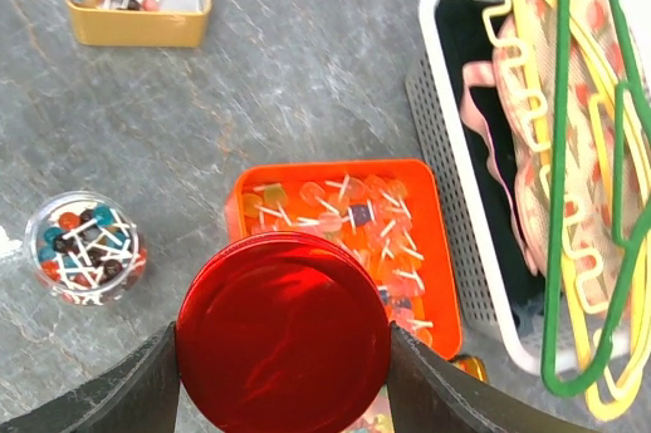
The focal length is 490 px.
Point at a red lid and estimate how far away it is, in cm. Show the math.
Pixel: (284, 326)
Opposite edges: (176, 340), (388, 340)
Span in pixels = 388 - 176 = 212 px
Physical span ≈ 6.0 cm
Distance from the camera = focal length · physical span / span in pixels = 490 · 6.0 / 212 = 13.9 cm
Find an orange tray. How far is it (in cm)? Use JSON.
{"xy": [437, 306], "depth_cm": 46.1}
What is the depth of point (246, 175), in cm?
39.7
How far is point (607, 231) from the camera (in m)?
0.43
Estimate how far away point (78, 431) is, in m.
0.08
